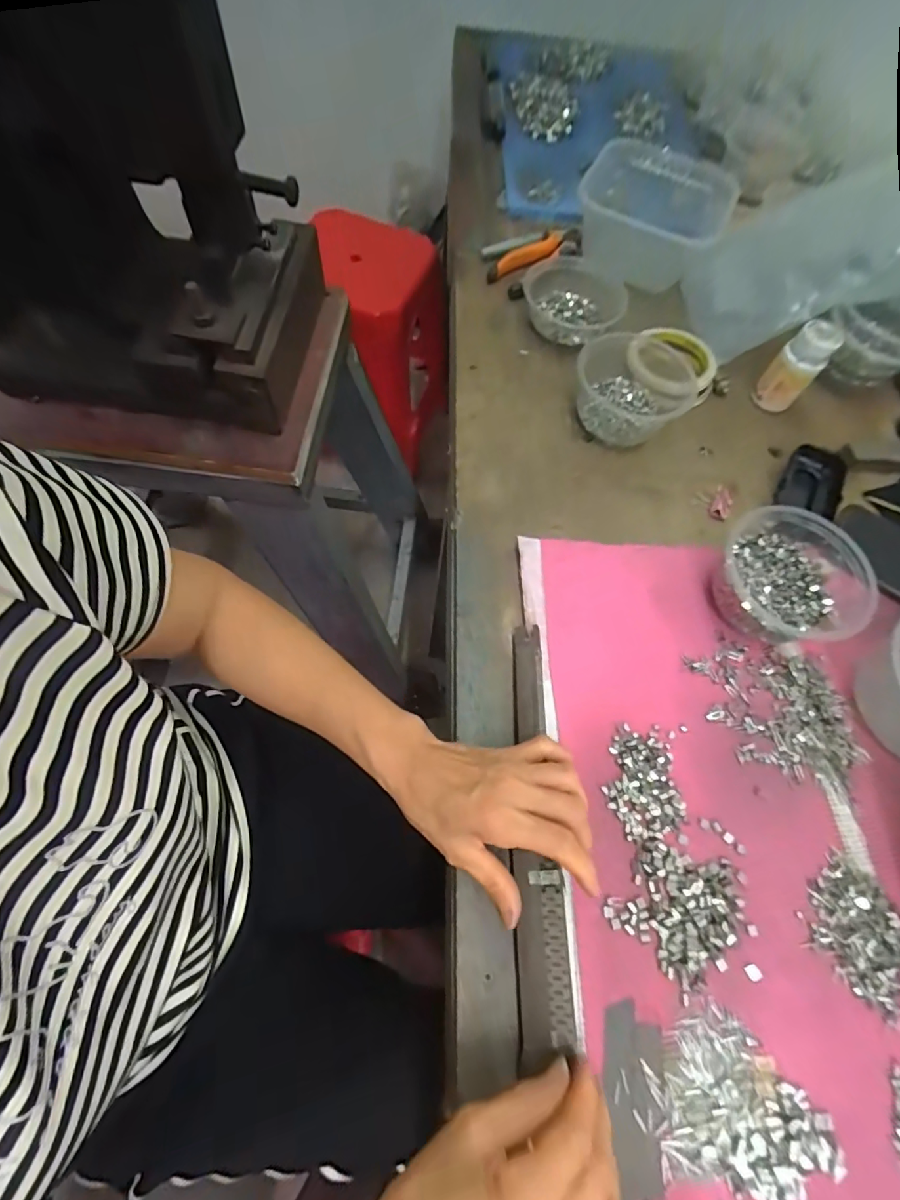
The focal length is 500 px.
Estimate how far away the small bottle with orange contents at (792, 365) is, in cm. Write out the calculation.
Opposite edges: (835, 323), (758, 407)
Actual size ≈ 12.1 cm
Size in the image = √((835 - 758)² + (407 - 323)²) = 114 px
Distance = focal length · actual size / size in the image = 500 · 12.1 / 114 = 53.1 cm
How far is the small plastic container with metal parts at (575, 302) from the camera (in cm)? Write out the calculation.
Opposite edges: (525, 300), (628, 300)
Actual size ≈ 11.8 cm
Size in the image = 628 - 525 = 103 px
Distance = focal length · actual size / size in the image = 500 · 11.8 / 103 = 57.3 cm
